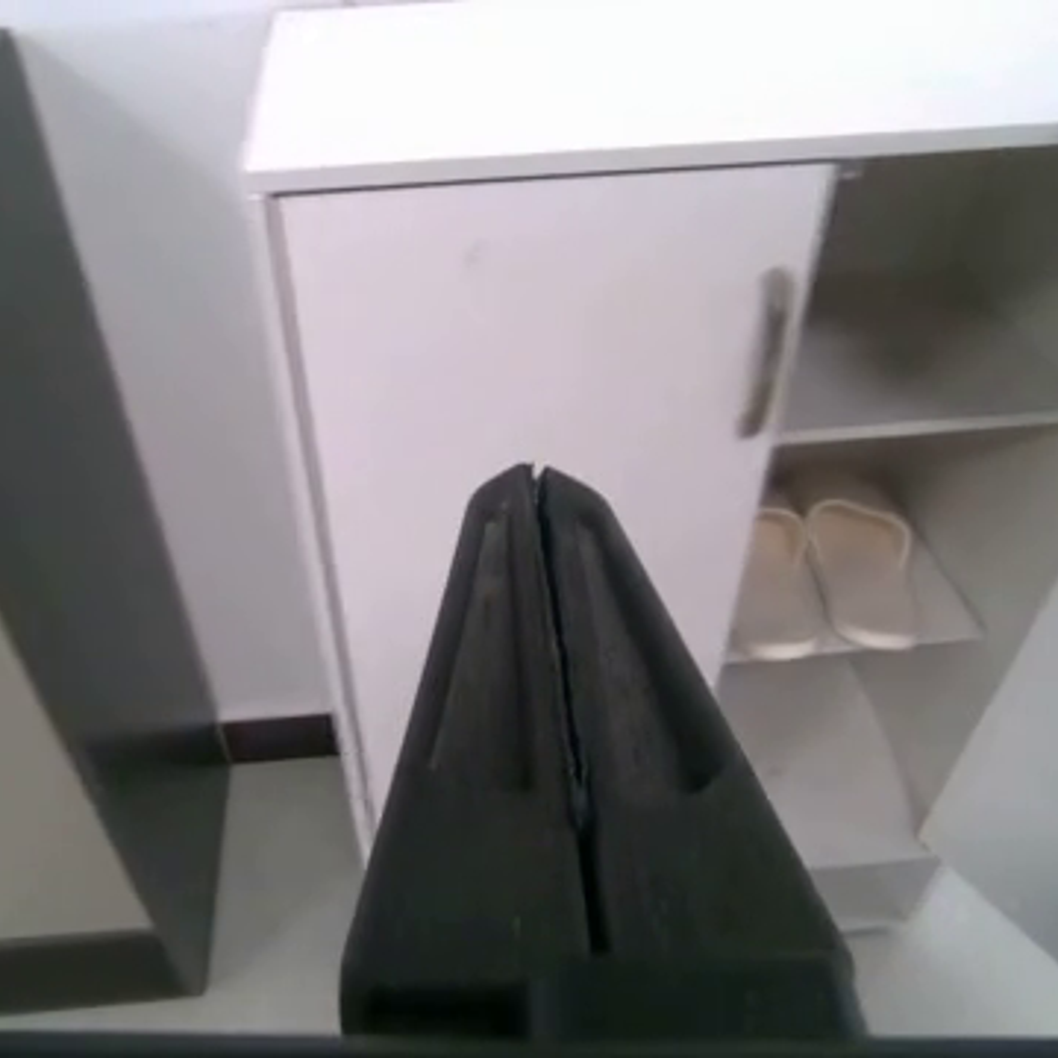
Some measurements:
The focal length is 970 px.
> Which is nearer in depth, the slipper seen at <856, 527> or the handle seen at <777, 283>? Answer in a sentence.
Between the slipper seen at <856, 527> and the handle seen at <777, 283>, the one more in the foreground is the handle.
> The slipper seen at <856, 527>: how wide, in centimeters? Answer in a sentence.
The slipper seen at <856, 527> has a width of 8 cm.
